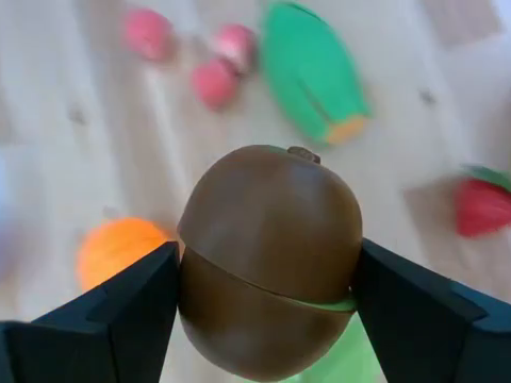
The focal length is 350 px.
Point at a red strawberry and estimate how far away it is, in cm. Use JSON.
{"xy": [490, 209], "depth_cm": 17.5}
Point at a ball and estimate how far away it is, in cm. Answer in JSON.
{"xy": [126, 238], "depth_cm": 18.8}
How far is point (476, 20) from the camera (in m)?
0.21
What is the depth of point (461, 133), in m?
0.20
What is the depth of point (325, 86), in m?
0.18
